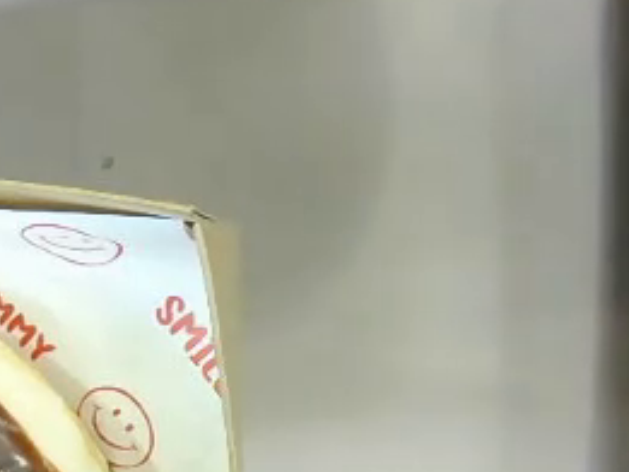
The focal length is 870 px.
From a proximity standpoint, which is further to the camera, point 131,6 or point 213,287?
point 131,6

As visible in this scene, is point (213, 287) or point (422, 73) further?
point (422, 73)

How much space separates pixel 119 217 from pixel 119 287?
0.49 inches

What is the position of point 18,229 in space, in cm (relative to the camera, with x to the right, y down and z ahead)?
(-4.8, -0.2, 13.6)

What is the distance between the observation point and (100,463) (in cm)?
14.8

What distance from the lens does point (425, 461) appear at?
0.282 m

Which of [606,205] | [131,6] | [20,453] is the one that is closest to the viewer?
[20,453]

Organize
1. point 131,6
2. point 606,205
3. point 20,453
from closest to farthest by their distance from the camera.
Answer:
1. point 20,453
2. point 131,6
3. point 606,205

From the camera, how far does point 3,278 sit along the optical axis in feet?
0.460

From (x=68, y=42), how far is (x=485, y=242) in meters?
0.130

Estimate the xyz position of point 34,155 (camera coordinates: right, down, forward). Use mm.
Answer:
(-80, -24, 242)

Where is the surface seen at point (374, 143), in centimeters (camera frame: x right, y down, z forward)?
(1.7, -2.6, 24.0)

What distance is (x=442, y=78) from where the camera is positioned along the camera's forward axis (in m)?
0.233

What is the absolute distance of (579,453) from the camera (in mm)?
281

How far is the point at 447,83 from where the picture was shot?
0.233 m

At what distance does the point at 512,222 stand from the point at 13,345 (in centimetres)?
15.2

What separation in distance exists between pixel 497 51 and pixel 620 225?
0.210ft

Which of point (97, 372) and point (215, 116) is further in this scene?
point (215, 116)

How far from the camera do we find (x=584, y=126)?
237 millimetres

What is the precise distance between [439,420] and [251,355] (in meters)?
0.065

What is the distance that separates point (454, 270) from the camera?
0.255 meters

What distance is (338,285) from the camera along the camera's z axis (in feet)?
0.844

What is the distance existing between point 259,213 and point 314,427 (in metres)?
0.076
